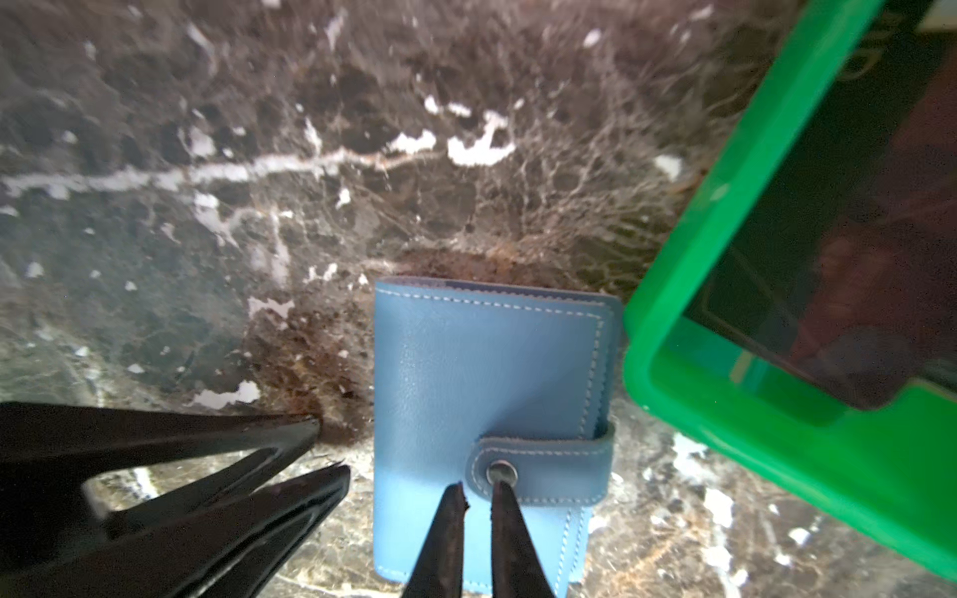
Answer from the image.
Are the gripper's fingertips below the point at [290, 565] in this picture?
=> no
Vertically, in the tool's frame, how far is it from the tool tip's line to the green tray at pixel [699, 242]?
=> up: 0.069 m
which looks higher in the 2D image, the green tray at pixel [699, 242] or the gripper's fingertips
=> the green tray at pixel [699, 242]
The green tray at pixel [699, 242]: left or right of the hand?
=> right
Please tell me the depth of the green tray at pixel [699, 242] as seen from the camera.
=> 0.067 m
